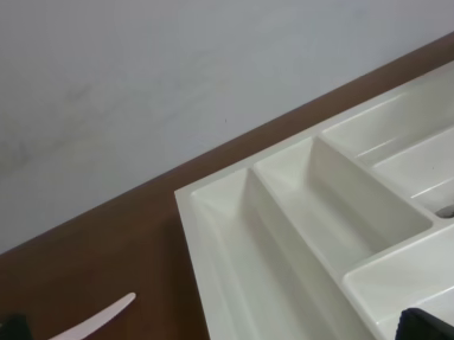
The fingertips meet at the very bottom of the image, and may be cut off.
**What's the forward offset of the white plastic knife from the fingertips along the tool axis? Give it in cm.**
22.1 cm more.

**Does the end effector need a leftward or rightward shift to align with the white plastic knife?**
Pretty sure it's left.

